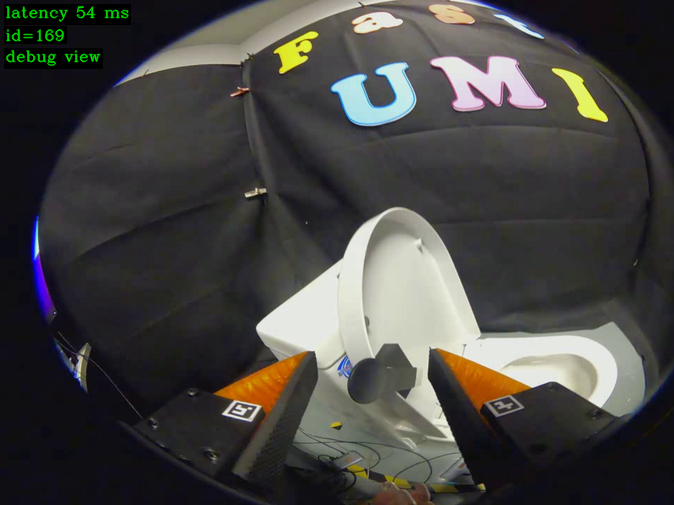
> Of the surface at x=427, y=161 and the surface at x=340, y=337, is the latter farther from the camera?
No
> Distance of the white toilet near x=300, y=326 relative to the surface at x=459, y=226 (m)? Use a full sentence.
As the crow flies, the surface at x=459, y=226 to the white toilet near x=300, y=326 is 0.749 metres.
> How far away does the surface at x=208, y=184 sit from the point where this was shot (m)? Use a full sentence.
From the viewpoint of this photo, the surface at x=208, y=184 is 0.980 metres away.
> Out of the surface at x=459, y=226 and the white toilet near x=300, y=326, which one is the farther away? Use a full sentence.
Between the surface at x=459, y=226 and the white toilet near x=300, y=326, the greater distance from the camera belongs to the surface at x=459, y=226.
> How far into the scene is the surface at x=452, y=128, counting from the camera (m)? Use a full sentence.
From the viewpoint of this photo, the surface at x=452, y=128 is 0.617 metres away.
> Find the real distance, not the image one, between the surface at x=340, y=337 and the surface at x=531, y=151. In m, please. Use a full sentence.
The surface at x=340, y=337 and the surface at x=531, y=151 are 0.852 metres apart.
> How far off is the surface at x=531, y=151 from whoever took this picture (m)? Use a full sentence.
The scene depth at the surface at x=531, y=151 is 0.493 metres.
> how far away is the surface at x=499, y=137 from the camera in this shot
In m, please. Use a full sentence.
The surface at x=499, y=137 has a depth from the camera of 0.539 metres.
